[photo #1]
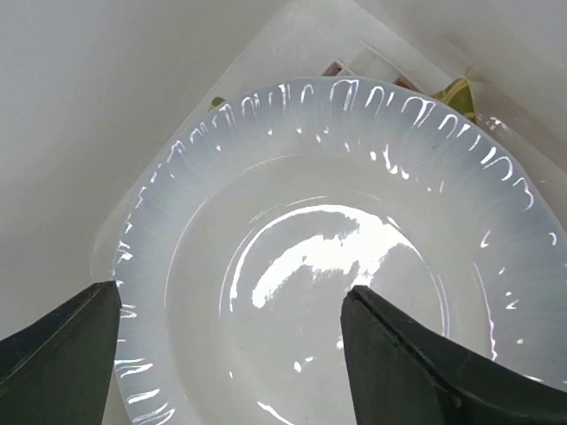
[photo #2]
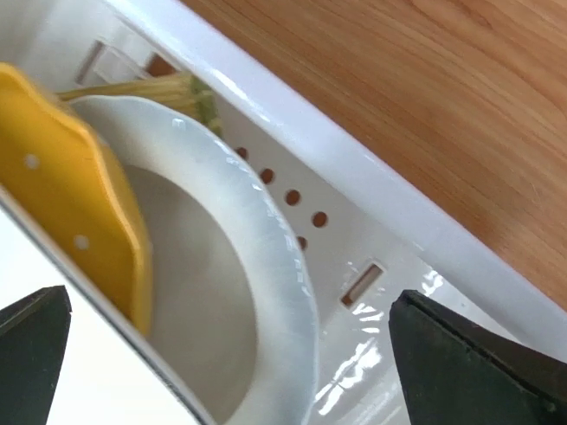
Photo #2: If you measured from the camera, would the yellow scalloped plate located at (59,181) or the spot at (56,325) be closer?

That would be the spot at (56,325).

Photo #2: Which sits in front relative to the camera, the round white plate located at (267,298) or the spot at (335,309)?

The round white plate located at (267,298) is closest.

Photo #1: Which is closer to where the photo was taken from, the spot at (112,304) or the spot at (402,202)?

Closer: the spot at (112,304)

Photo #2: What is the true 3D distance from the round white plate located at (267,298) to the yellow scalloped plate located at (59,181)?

The distance is about 11 centimetres.

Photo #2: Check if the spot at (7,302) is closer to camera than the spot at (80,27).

Yep

